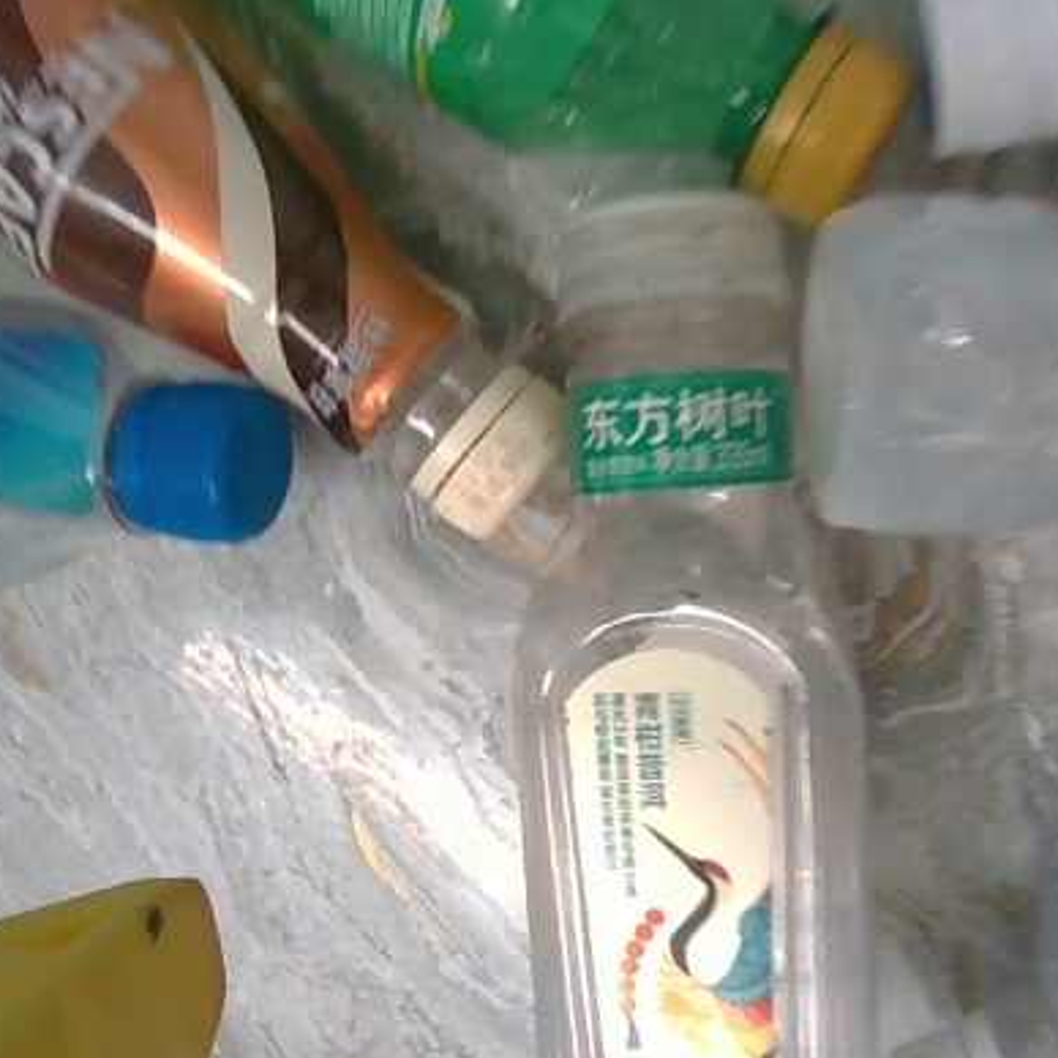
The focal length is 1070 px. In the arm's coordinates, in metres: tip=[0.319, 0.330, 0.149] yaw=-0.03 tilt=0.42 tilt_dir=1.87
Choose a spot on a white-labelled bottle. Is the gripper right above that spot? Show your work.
White-labelled bottle: pixel (685, 688)
Going straight down, the gripper lands at: (711, 730)
Offset right in the picture ≈ -0.003 m
Offset up in the picture ≈ 0.007 m
Picture right, in the arm's axes = (cos(yaw), sin(yaw)) = (cos(-0.03), sin(-0.03)) = (1.000, -0.030)
Picture up, in the arm's axes = (-sin(yaw), cos(yaw)) = (0.030, 1.000)
Move = offset right × picture right + offset up × picture up = -0.003 × (1.000, -0.030) + 0.007 × (0.030, 1.000) = (-0.003, 0.007) m
Goal = tip + move = (0.319, 0.330) + (-0.003, 0.007) = (0.316, 0.337) m
Length of the move = √((-0.003)² + 0.007²) = 0.008 m
Lined up (within 0.02 m)? 0.008 < 0.02, so yes
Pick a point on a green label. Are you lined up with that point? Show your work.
Green label: pixel (685, 429)
Going straight down, the gripper lands at: (711, 730)
Offset right in the picture ≈ -0.004 m
Offset up in the picture ≈ 0.046 m
Picture right, in the arm's axes = (cos(yaw), sin(yaw)) = (cos(-0.03), sin(-0.03)) = (1.000, -0.030)
Picture up, in the arm's axes = (-sin(yaw), cos(yaw)) = (0.030, 1.000)
Move = offset right × picture right + offset up × picture up = -0.004 × (1.000, -0.030) + 0.046 × (0.030, 1.000) = (-0.003, 0.046) m
Goal = tip + move = (0.319, 0.330) + (-0.003, 0.046) = (0.316, 0.376) m
Length of the move = √((-0.003)² + 0.046²) = 0.046 m
Lined up (within 0.02 m)? 0.046 ≥ 0.02, so no
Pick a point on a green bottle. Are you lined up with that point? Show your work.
Green bottle: pixel (590, 6)
Going straight down, the gripper lands at: (711, 730)
Offset right in the picture ≈ -0.017 m
Offset up in the picture ≈ 0.111 m
Picture right, in the arm's axes = (cos(yaw), sin(yaw)) = (cos(-0.03), sin(-0.03)) = (1.000, -0.030)
Picture up, in the arm's axes = (-sin(yaw), cos(yaw)) = (0.030, 1.000)
Move = offset right × picture right + offset up × picture up = -0.017 × (1.000, -0.030) + 0.111 × (0.030, 1.000) = (-0.014, 0.112) m
Goal = tip + move = (0.319, 0.330) + (-0.014, 0.112) = (0.305, 0.442) m
Length of the move = √((-0.014)² + 0.112²) = 0.113 m
Lined up (within 0.02 m)? 0.113 ≥ 0.02, so no
